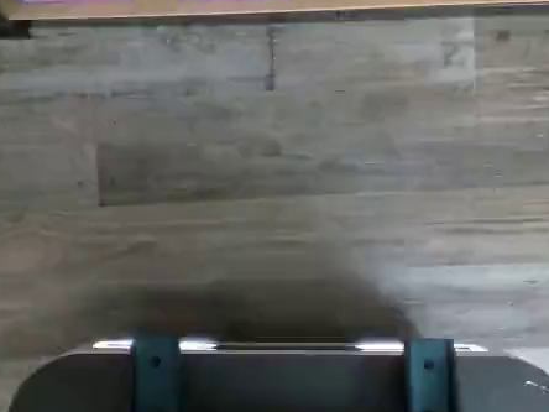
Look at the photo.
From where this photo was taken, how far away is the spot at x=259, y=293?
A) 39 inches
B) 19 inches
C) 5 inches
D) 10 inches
A
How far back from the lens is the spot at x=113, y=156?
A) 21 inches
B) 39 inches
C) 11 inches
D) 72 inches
B
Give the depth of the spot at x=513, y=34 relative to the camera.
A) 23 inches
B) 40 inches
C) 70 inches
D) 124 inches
B
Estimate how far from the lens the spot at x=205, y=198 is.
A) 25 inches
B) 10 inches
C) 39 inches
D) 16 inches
C
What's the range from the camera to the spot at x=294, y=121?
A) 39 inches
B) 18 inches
A
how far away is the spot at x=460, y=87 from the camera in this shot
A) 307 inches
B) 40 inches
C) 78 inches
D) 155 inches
B
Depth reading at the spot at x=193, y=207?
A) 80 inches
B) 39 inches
B
